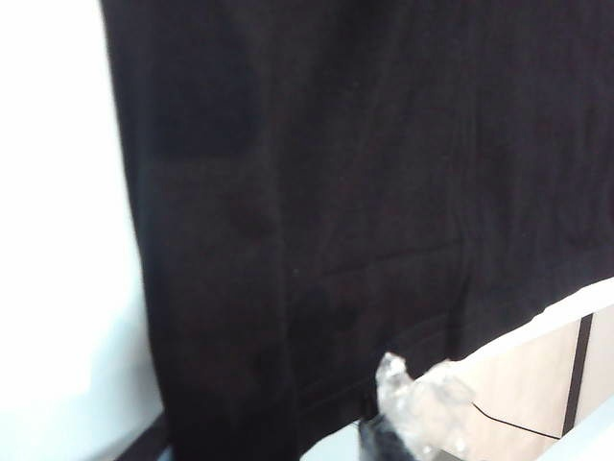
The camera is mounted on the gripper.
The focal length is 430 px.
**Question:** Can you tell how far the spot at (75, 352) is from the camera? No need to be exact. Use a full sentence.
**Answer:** In this image, the depth of the spot at (75, 352) is roughly 3 inches.

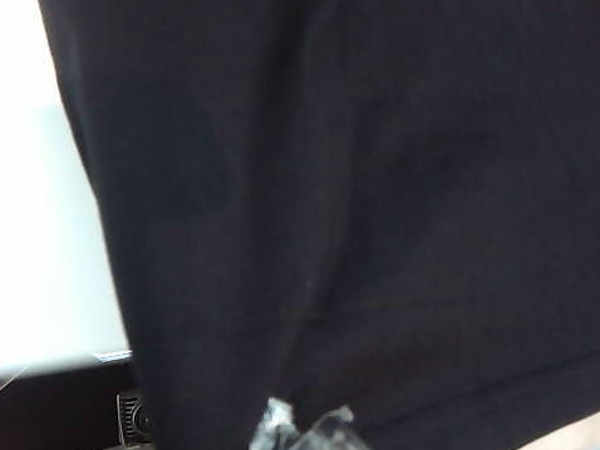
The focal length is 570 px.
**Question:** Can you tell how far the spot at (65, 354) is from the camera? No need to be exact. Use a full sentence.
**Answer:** In this image, the depth of the spot at (65, 354) is roughly 8 inches.

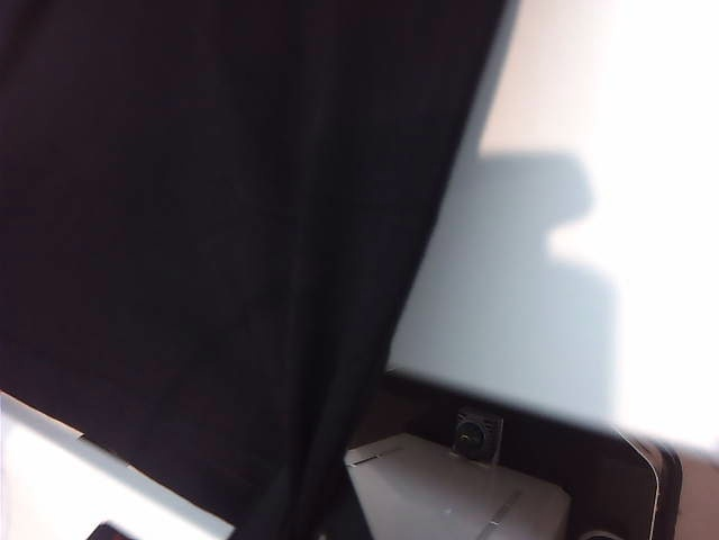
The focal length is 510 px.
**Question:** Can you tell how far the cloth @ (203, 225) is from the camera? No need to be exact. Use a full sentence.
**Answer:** In this image, the depth of the cloth @ (203, 225) is roughly 10 inches.

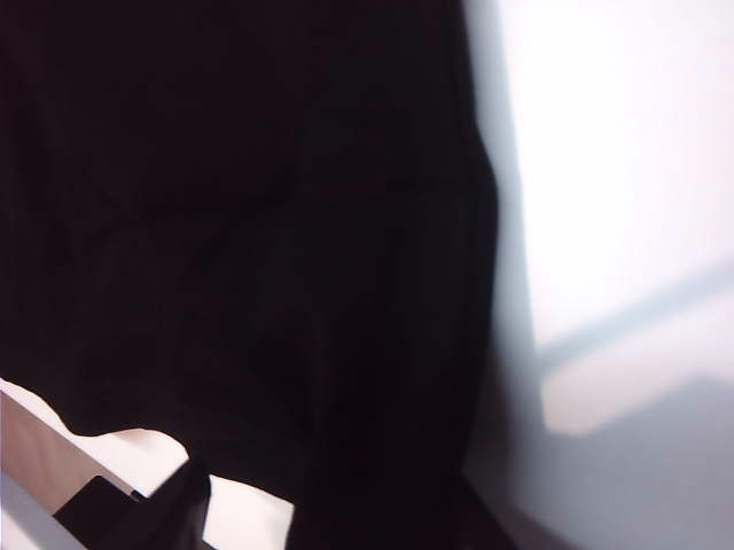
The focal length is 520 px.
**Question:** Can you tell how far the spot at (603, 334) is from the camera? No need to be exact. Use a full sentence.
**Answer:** In this image, the depth of the spot at (603, 334) is roughly 3 inches.

